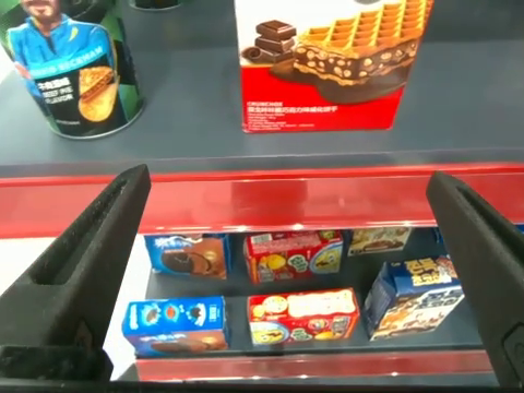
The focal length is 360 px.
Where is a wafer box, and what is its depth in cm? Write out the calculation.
Position in the image: (329, 50)
Edges: (241, 66), (411, 66)
Size in pixels = 411 - 241 = 170 px
Real size ≈ 9.1 cm
Depth = focal length × real size / size in pixels = 360 × 9.1 / 170 = 19.3 cm
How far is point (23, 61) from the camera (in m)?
0.195
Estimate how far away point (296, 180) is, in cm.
21.1
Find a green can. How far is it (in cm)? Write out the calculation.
Position in the image: (61, 37)
Edges: (19, 73), (126, 45)
Size in pixels = √((126 - 19)² + (73 - 45)²) = 111 px
Real size ≈ 6.2 cm
Depth = focal length × real size / size in pixels = 360 × 6.2 / 111 = 20.1 cm
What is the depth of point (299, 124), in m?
0.222
